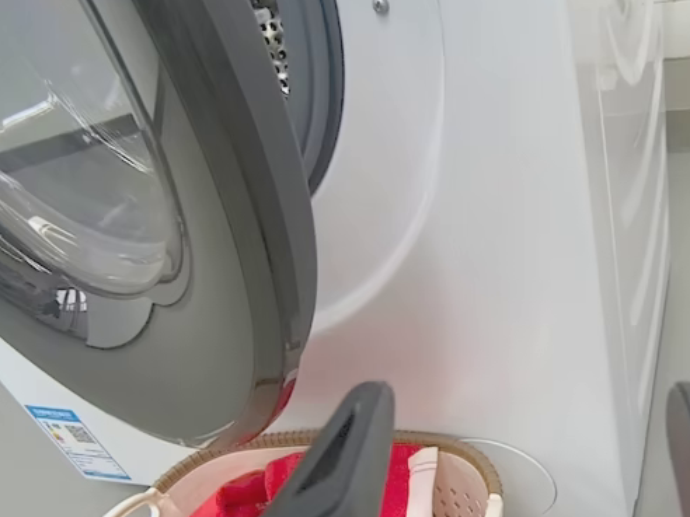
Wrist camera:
Operator: Who's closer to the camera, the surface at (473, 136) or the surface at (390, 346)?
Robot: The surface at (473, 136).
Operator: Depth reading at the surface at (678, 275)? Give it in millimetres.
Robot: 846 mm or so.
Operator: What distance is the surface at (574, 230) from the camera at? Give it in millimetres.
Robot: The depth is 391 mm.
Operator: Along the viewing direction, how far away is the surface at (620, 243)? Give it in millimetres.
Robot: 466 mm from the camera.
Operator: please estimate depth for the surface at (345, 314)
Give it in millimetres.
Robot: Depth: 505 mm.
